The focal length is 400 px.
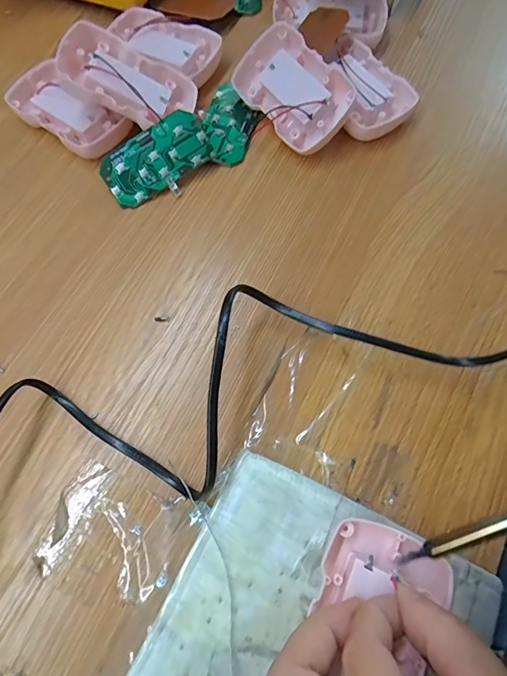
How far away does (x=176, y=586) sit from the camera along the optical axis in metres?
0.19

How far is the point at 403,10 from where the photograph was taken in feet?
1.09

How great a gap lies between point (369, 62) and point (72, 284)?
10.50 inches

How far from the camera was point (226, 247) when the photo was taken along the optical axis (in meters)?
0.26

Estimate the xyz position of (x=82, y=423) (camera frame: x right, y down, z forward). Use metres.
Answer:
(-0.094, 0.047, 0.223)

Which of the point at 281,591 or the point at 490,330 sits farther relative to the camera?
the point at 490,330

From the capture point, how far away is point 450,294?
254 millimetres

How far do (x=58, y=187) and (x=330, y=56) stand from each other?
0.22 meters

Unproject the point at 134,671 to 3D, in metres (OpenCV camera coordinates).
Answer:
(-0.053, 0.149, 0.181)

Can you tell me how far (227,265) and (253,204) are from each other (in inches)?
1.97

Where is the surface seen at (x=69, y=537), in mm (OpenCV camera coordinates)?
(-93, 101, 204)

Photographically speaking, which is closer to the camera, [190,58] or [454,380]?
[454,380]

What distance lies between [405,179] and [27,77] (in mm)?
286

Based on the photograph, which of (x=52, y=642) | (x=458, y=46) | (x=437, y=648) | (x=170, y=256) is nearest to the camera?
(x=437, y=648)

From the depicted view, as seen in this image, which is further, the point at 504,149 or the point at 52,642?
the point at 504,149

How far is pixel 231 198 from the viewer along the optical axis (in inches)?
10.94

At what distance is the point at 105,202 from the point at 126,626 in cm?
24.9

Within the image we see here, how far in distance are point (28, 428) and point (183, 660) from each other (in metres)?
0.14

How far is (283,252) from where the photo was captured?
0.26 metres

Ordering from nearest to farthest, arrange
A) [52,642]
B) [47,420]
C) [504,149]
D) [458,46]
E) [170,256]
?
[52,642], [47,420], [170,256], [504,149], [458,46]

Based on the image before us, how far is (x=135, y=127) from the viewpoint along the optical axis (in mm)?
284

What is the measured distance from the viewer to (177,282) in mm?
255

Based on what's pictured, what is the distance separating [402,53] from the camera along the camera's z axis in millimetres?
330
